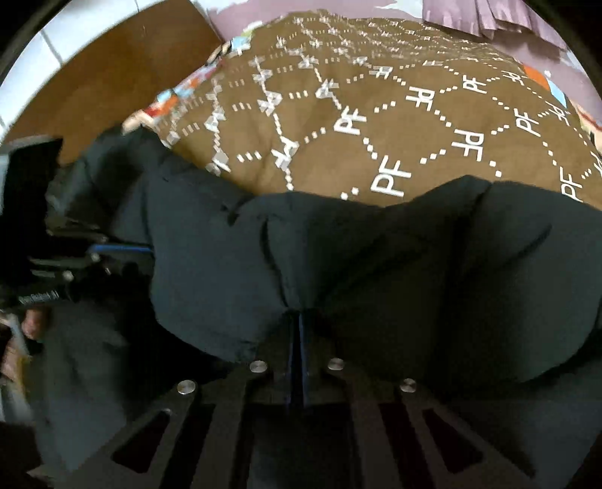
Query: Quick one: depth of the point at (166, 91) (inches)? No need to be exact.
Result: 21
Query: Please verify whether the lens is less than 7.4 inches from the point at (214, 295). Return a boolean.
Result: True
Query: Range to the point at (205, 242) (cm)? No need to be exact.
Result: 13
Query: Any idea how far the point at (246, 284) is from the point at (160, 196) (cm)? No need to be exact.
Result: 10
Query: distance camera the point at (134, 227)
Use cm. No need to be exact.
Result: 15
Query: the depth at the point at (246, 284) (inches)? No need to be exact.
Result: 5
